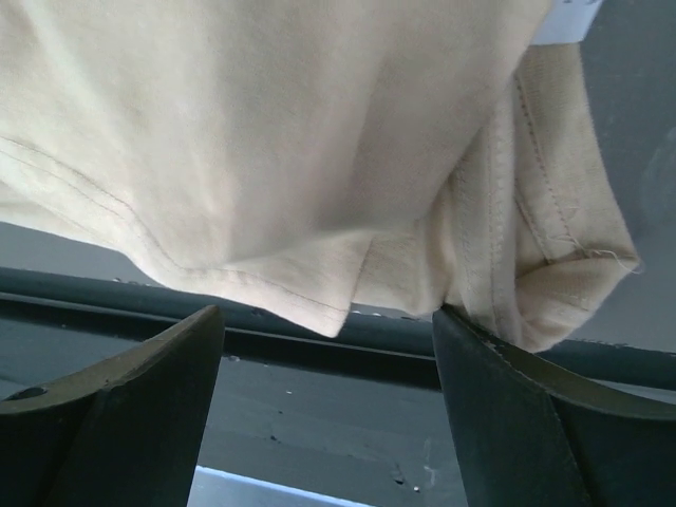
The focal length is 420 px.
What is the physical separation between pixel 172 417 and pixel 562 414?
0.09m

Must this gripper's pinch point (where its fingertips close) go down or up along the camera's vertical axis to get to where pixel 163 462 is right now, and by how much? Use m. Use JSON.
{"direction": "down", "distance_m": 0.027}

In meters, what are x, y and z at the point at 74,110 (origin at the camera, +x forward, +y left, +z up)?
(0.142, 0.092, 0.051)

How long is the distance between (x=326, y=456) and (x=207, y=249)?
14.8 cm

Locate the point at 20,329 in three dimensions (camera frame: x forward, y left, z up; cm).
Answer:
(25.1, 19.5, -4.4)

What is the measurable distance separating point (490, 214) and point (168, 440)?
0.10m

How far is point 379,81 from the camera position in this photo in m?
0.11

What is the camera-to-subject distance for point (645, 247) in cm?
12.7

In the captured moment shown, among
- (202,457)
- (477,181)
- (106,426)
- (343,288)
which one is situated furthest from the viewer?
(202,457)

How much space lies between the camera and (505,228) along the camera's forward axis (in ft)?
0.39

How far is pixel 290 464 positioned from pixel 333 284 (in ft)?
0.49

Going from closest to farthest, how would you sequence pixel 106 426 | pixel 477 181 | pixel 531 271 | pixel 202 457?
pixel 106 426 → pixel 477 181 → pixel 531 271 → pixel 202 457

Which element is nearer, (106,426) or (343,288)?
(106,426)

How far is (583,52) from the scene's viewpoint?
102mm

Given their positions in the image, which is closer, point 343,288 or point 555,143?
point 555,143

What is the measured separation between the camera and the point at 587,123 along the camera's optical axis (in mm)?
111

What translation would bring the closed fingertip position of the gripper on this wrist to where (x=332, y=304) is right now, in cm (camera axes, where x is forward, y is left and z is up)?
(1.5, -0.1, 0.1)

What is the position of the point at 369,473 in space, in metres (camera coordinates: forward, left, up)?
(0.233, -0.018, -0.123)

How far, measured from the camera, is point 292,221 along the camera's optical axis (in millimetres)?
137

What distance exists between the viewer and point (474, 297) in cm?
12.7

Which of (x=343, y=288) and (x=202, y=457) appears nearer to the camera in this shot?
(x=343, y=288)

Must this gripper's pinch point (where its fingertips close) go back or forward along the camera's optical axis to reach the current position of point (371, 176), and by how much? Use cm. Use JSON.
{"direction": "back", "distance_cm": 2.6}

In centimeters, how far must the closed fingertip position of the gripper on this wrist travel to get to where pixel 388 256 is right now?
3.0

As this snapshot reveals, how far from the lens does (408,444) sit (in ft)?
0.69

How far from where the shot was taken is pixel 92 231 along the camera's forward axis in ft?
0.57

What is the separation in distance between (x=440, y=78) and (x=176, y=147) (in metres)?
0.09
